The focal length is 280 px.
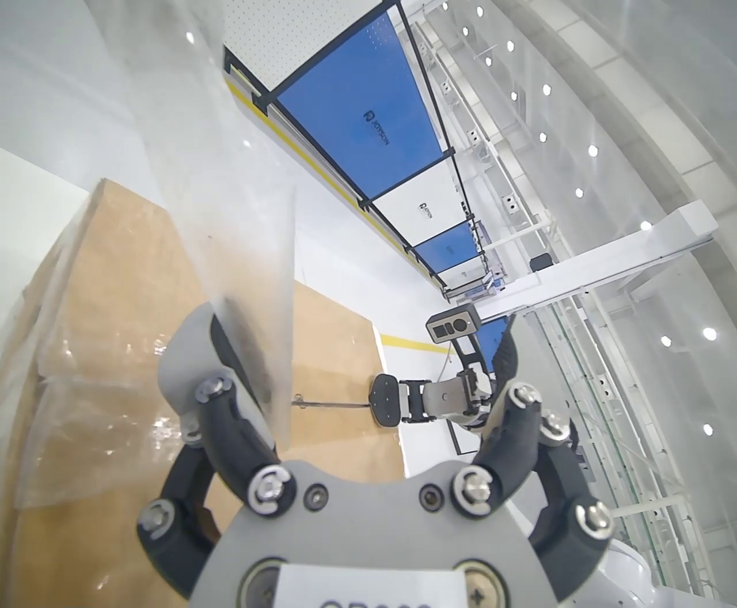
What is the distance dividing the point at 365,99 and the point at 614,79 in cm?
411.8

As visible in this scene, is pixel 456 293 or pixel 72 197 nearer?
pixel 72 197

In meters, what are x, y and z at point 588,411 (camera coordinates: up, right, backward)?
(-2.267, 4.537, -5.564)

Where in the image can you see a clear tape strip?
(253, 259)

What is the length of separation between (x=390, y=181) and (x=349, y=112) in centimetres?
82.5

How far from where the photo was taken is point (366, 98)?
2014 millimetres

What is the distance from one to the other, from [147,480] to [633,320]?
656.3 centimetres

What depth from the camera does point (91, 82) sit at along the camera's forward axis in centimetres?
91.2

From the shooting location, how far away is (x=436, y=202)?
318.6 centimetres

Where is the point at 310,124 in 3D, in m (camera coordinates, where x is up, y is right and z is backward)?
(1.411, -0.492, -2.099)

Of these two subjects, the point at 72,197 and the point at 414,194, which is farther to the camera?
the point at 414,194

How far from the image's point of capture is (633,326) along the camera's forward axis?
15.198 feet

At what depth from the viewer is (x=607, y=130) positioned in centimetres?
387.3

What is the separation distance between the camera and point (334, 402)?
0.270 m

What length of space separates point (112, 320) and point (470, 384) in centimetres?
29.9

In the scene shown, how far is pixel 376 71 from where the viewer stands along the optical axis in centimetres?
185.1

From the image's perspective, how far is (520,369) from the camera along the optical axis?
0.301 feet

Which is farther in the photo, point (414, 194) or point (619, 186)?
point (619, 186)
